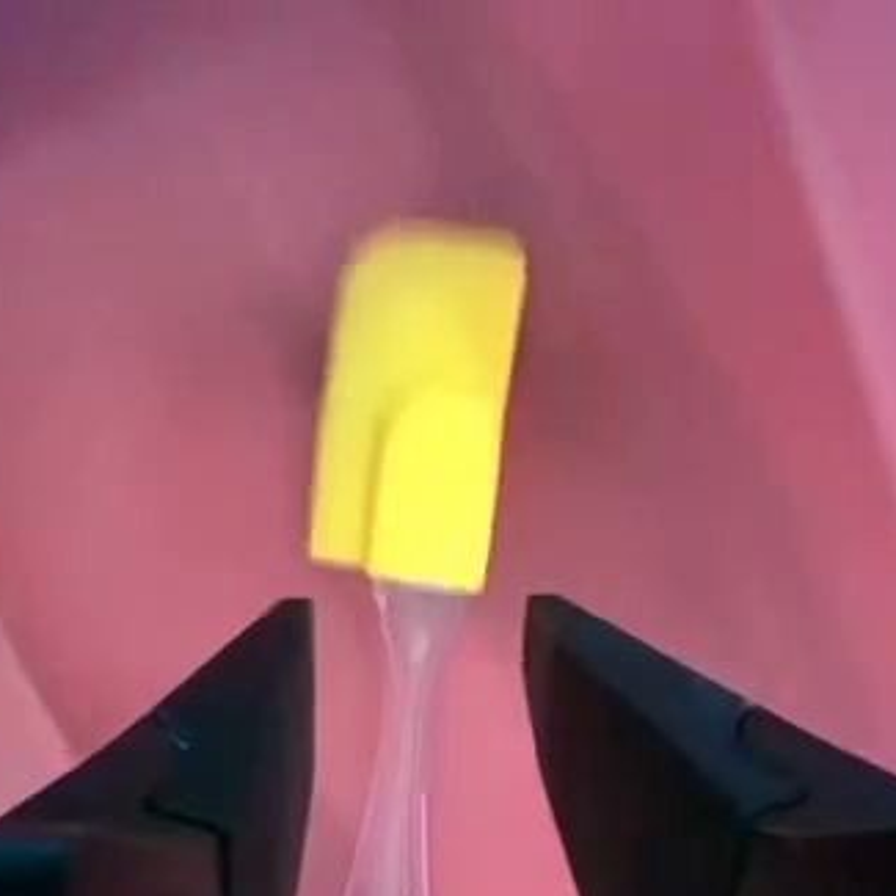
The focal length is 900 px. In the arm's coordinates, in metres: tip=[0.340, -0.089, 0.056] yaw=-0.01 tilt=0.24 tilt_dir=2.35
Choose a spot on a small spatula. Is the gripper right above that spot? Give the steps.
Small spatula: at (414, 414)
Where the gripper would land: (456, 556)
Gap right in the image: about -0.007 m
Gap up in the image: about 0.023 m
Image right, in the arm's axes = (cos(yaw), sin(yaw)) = (cos(-0.01), sin(-0.01)) = (1.000, -0.010)
Image up, in the arm's axes = (-sin(yaw), cos(yaw)) = (0.010, 1.000)
Move = gap right * image right + gap up * image up = -0.007 * (1.000, -0.010) + 0.023 * (0.010, 1.000) = (-0.007, 0.023) m
Goal = tip + move = (0.340, -0.089) + (-0.007, 0.023) = (0.333, -0.066) m
Distance to move = sqrt((-0.007)^2 + 0.023^2) = 0.024 m
Lined up (within 0.02 m)? 0.024 >= 0.02, so no
